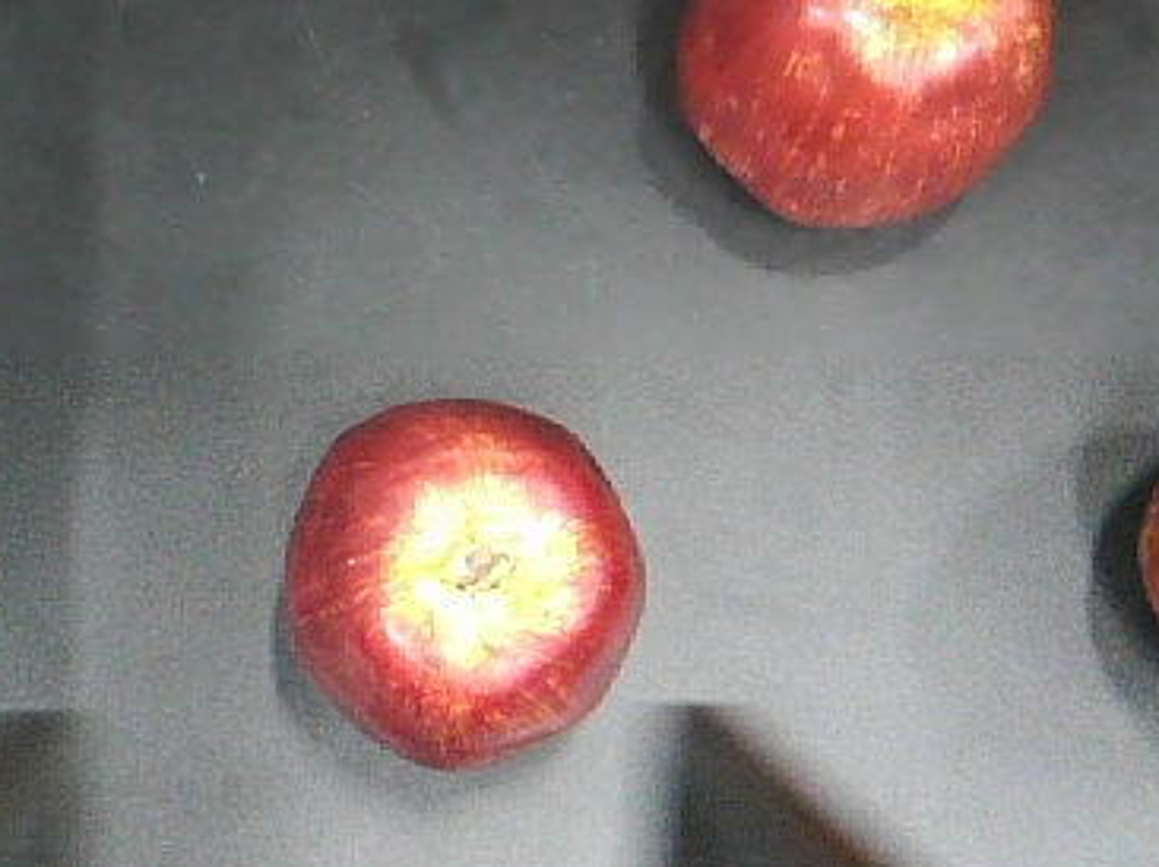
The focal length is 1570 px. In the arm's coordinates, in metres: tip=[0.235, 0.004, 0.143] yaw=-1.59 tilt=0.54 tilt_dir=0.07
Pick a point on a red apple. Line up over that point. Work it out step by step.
Red apple: at (467, 574)
Spot straight below the gripper: (389, 752)
Error right in the picture ≈ 0.014 m
Error up in the picture ≈ 0.033 m
Picture right, in the arm's axes = (cos(yaw), sin(yaw)) = (cos(-1.59), sin(-1.59)) = (-0.019, -1.000)
Picture up, in the arm's axes = (-sin(yaw), cos(yaw)) = (1.000, -0.019)
Move = error right × picture right + error up × picture up = 0.014 × (-0.019, -1.000) + 0.033 × (1.000, -0.019) = (0.033, -0.015) m
Goal = tip + move = (0.235, 0.004) + (0.033, -0.015) = (0.268, -0.011) m
Length of the move = √(0.033² + (-0.015)²) = 0.036 m
Lined up to begin with (within 0.02 m)? 0.036 ≥ 0.02, so no
